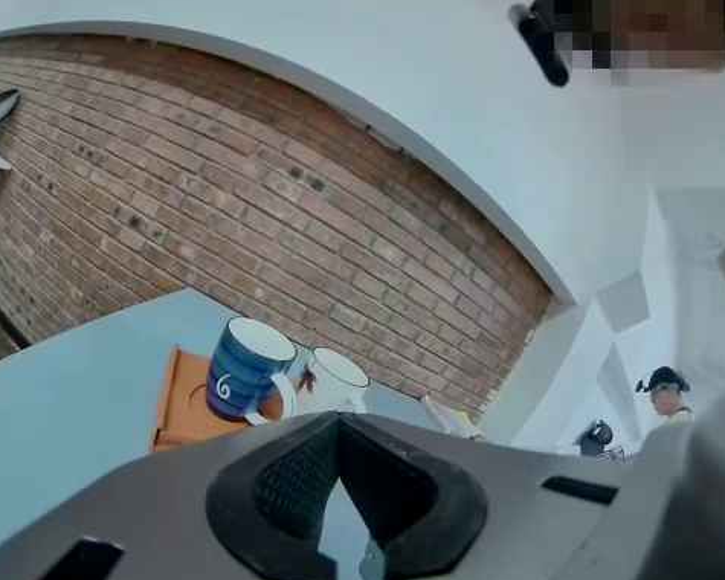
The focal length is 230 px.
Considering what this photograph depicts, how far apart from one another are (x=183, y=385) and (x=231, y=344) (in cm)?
8.7

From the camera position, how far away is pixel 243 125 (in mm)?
533

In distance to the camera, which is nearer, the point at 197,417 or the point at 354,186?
the point at 197,417

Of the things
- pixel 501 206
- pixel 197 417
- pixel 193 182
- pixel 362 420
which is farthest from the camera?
pixel 501 206

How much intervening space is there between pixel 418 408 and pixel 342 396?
23.41 inches

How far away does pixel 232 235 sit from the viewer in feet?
1.877

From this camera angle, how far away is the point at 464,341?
0.811 metres

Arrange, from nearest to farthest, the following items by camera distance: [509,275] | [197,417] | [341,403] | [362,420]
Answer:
1. [362,420]
2. [197,417]
3. [341,403]
4. [509,275]

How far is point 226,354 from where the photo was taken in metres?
0.171

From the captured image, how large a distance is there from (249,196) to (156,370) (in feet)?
1.651

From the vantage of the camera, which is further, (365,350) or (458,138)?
(365,350)

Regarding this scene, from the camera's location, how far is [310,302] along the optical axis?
2.141 ft

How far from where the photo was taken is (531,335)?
0.909 metres

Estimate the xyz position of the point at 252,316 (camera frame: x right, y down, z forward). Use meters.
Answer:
(-0.317, 0.076, 0.616)

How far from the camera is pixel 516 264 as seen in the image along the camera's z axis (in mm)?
828

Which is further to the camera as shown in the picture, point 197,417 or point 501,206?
point 501,206

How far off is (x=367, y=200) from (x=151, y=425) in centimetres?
68.2

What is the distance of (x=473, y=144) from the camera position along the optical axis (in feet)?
1.860

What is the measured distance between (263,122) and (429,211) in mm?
562

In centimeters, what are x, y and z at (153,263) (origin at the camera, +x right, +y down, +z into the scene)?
(-60.9, -8.9, 51.7)

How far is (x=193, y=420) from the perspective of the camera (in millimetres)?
154

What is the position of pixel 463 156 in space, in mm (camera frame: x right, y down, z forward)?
(277, -359, 564)

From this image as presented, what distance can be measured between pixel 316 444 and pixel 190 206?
712mm
